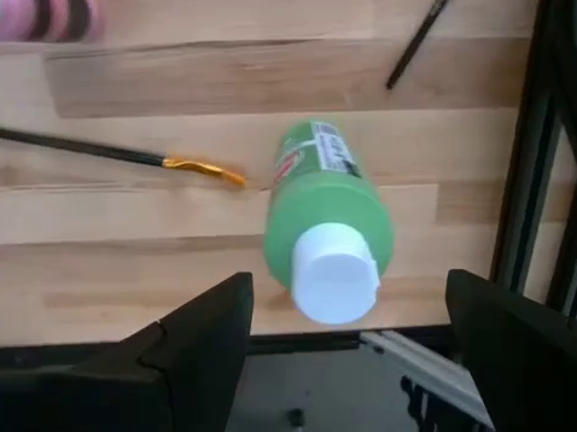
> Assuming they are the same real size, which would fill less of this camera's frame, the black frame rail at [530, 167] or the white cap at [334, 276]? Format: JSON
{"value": "the black frame rail"}
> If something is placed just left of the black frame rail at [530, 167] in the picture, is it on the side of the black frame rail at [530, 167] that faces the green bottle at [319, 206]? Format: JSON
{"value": "yes"}
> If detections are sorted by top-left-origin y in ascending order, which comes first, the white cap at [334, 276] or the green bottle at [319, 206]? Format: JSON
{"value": "the green bottle"}
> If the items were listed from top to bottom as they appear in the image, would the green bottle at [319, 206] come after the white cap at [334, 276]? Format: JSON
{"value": "no"}
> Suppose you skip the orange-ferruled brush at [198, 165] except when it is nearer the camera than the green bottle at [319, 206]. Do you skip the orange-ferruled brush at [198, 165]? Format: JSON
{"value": "yes"}
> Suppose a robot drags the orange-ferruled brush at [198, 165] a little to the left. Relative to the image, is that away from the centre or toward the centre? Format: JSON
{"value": "away from the centre"}
